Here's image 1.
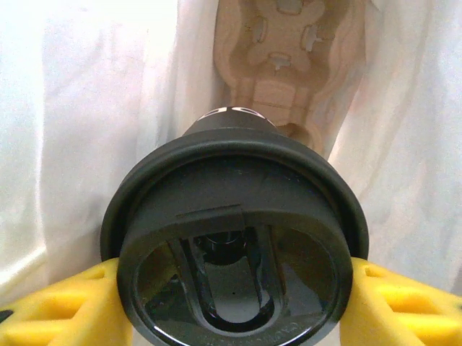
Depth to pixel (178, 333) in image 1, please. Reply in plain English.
Measured from the camera, pixel (178, 333) in image 1 is 8.6 centimeters away.

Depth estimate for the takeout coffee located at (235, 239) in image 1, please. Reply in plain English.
The takeout coffee located at (235, 239) in image 1 appears at a camera distance of 7.6 centimeters.

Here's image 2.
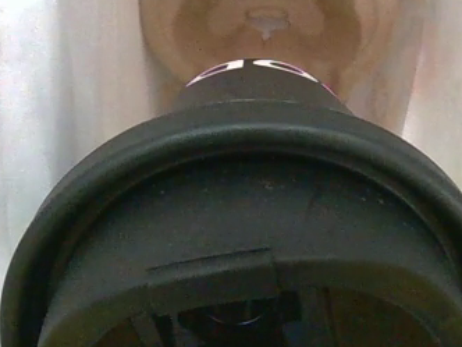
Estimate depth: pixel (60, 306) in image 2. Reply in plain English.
Pixel (60, 306) in image 2 lies at roughly 7.3 centimeters from the camera.

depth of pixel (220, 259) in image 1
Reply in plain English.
The depth at pixel (220, 259) in image 1 is 7.7 centimeters.

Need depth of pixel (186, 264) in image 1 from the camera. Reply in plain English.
The estimated depth of pixel (186, 264) in image 1 from the camera is 7.4 centimeters.

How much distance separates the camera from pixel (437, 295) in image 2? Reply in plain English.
Looking through the camera, pixel (437, 295) in image 2 is about 6.9 centimeters away.

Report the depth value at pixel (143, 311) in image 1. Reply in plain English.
The depth of pixel (143, 311) in image 1 is 8.2 centimeters.

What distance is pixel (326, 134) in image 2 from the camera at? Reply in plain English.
Looking through the camera, pixel (326, 134) in image 2 is about 7.6 centimeters away.

